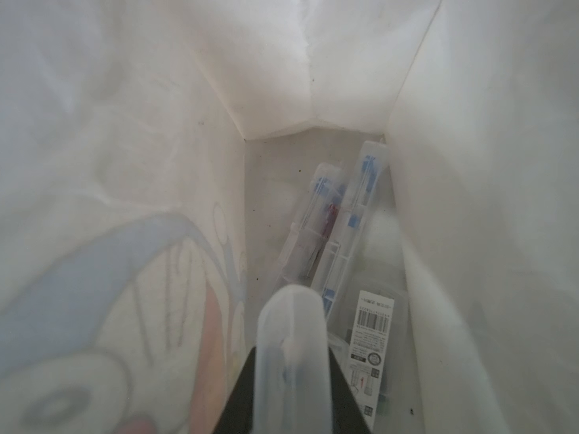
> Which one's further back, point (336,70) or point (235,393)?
point (336,70)
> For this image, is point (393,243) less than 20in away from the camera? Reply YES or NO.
YES
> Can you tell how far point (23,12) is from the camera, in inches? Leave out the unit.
1.9
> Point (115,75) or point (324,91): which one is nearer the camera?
point (115,75)
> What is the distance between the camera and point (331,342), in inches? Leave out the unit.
7.2
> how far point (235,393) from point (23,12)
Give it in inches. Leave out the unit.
3.5
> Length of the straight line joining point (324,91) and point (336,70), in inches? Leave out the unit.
0.6
